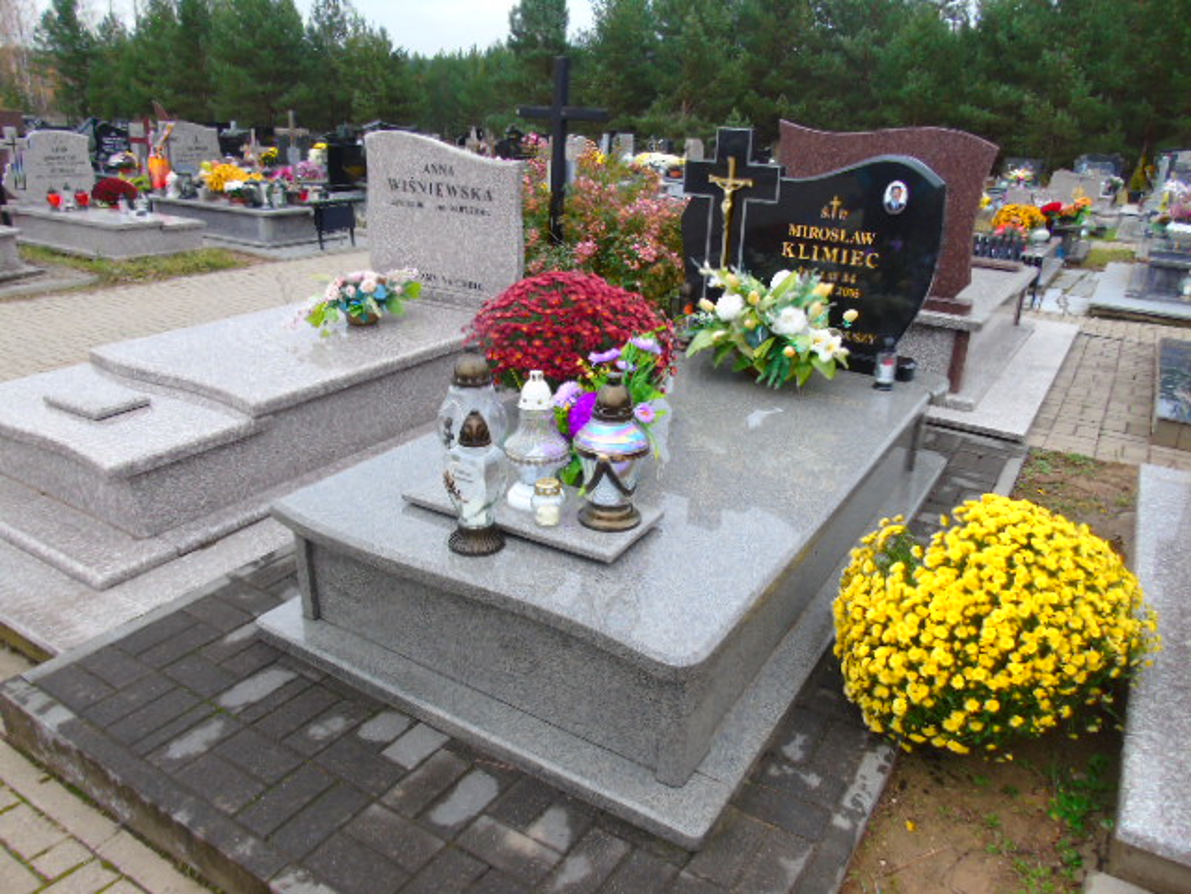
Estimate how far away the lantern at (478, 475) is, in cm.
211.3
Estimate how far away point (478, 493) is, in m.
2.039
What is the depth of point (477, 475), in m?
2.039
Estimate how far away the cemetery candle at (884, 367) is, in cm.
346.7
